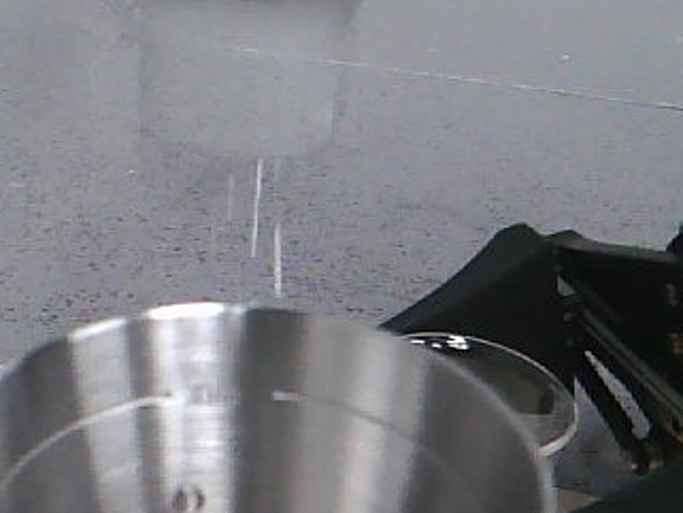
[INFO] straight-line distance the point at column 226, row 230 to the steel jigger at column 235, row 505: 39 centimeters
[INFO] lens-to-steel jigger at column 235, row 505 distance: 10 centimeters
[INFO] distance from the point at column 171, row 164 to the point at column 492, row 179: 17 centimeters
